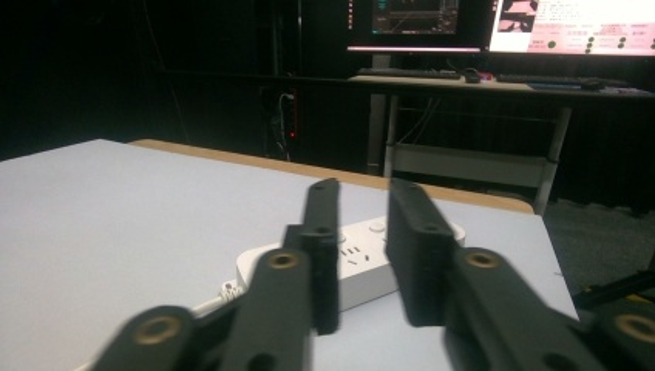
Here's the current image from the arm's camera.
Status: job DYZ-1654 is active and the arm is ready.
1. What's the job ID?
DYZ-1654
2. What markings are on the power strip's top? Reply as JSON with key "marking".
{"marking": "dark socket slots"}
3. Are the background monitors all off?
No, the monitors are lit.
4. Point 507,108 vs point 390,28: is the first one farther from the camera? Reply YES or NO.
YES
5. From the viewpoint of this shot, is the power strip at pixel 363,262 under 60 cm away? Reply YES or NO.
YES
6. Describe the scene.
A dark two-fingered gripper reaches over a pale tabletop where a white power strip lies with its cord attached. Behind it, a desk holds lit screens and a few items in a dim room.
